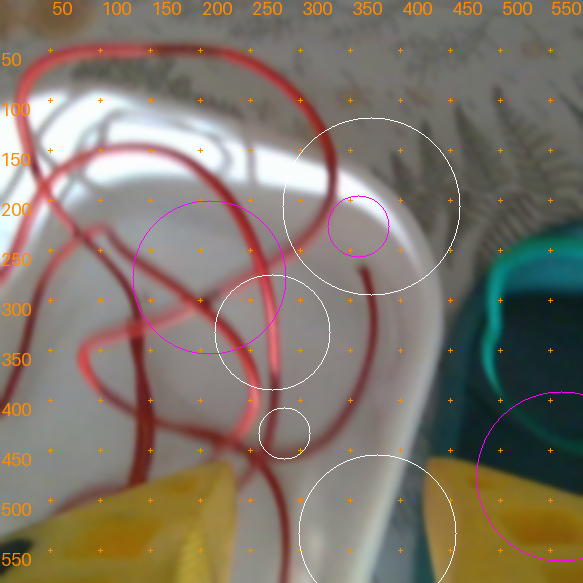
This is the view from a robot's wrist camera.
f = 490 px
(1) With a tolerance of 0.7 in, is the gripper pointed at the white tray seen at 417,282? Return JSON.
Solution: {"answer": false}
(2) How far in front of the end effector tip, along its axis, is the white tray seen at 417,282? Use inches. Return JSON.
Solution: {"answer_in": 2}
